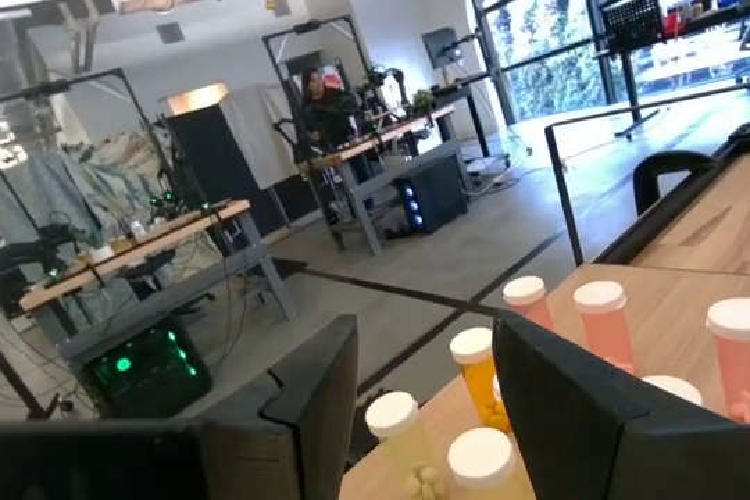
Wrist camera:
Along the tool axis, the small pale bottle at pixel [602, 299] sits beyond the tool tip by 13 centimeters.
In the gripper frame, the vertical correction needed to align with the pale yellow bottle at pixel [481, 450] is 10 centimeters down.
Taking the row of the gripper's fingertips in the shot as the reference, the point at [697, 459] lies below it.
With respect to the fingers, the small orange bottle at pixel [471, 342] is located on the right.
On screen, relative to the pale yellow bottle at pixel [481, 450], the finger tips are higher.
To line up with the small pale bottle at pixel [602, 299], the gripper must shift right.
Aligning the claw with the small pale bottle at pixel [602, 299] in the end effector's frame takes 11 centimeters right and 5 centimeters down.
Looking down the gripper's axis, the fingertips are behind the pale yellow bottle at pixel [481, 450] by 7 centimeters.
